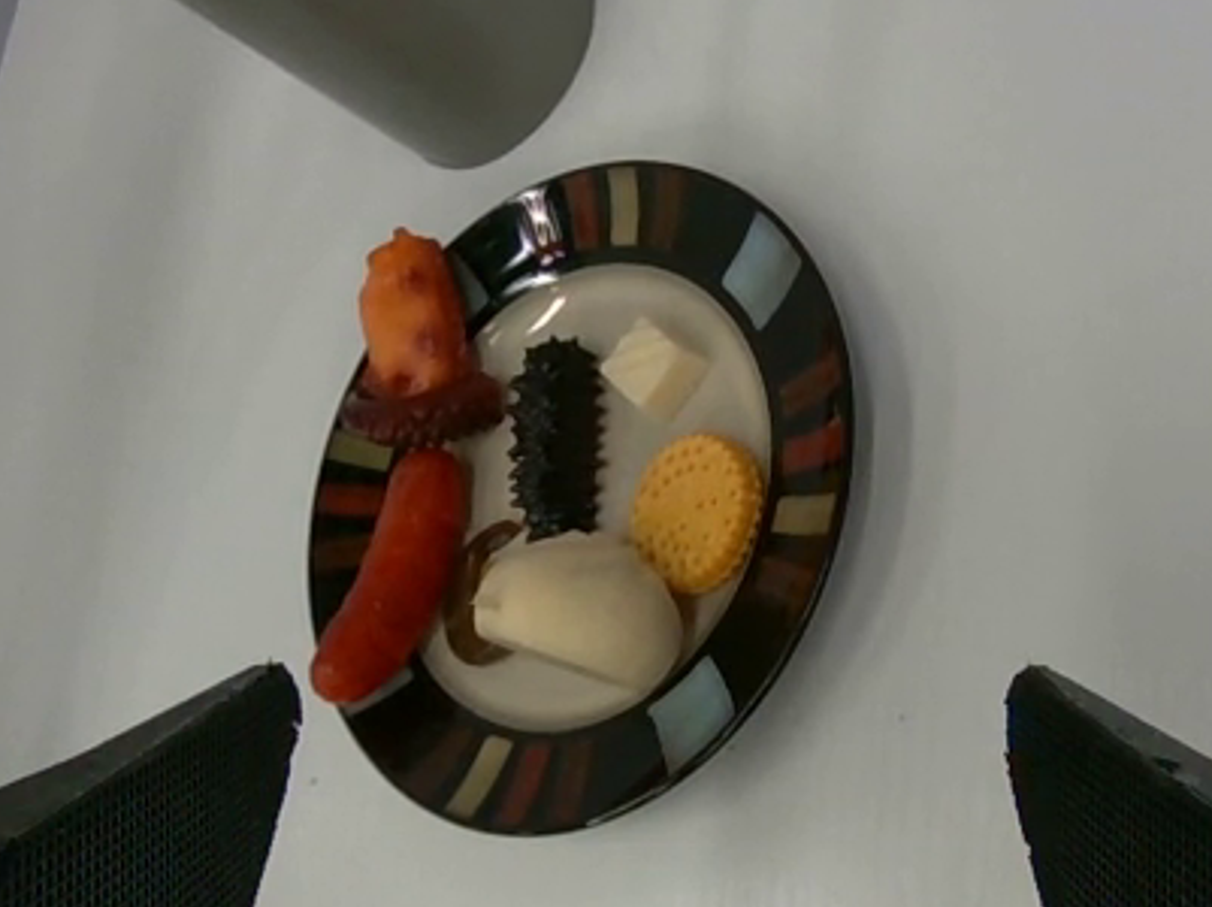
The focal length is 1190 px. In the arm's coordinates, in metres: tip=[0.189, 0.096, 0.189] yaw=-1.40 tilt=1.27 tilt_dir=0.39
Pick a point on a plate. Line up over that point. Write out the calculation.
Plate: pixel (521, 748)
Where the gripper would land: (1069, 795)
Error right in the image ~ -0.166 m
Error up in the image ~ 0.022 m
Image right, in the arm's axes = (cos(yaw), sin(yaw)) = (cos(-1.40), sin(-1.40)) = (0.170, -0.985)
Image up, in the arm's axes = (-sin(yaw), cos(yaw)) = (0.985, 0.170)
Move = error right * image right + error up * image up = -0.166 * (0.170, -0.985) + 0.022 * (0.985, 0.170) = (-0.007, 0.167) m
Target = tip + move = (0.189, 0.096) + (-0.007, 0.167) = (0.182, 0.263) m
Distance to move = sqrt((-0.007)**2 + 0.167**2) = 0.167 m
Lined up before the move (within 0.02 m)? 0.167 >= 0.02, so no
